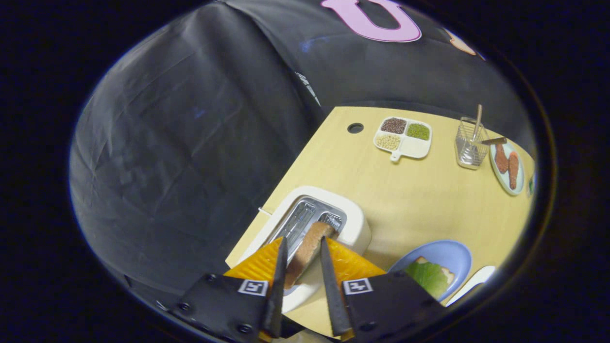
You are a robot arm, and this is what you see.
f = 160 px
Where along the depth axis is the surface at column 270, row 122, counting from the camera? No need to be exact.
25 inches.
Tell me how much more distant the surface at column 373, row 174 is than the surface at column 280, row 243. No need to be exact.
9 inches.
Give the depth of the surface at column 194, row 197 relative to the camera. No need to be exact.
19 inches.
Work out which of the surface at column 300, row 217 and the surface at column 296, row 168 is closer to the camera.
The surface at column 300, row 217.
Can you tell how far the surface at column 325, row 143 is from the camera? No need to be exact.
21 inches.
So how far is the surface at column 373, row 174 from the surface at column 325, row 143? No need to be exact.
9 inches.
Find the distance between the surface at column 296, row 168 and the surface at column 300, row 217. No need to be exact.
13 inches.
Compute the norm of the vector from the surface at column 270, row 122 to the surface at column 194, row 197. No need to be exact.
18 inches.
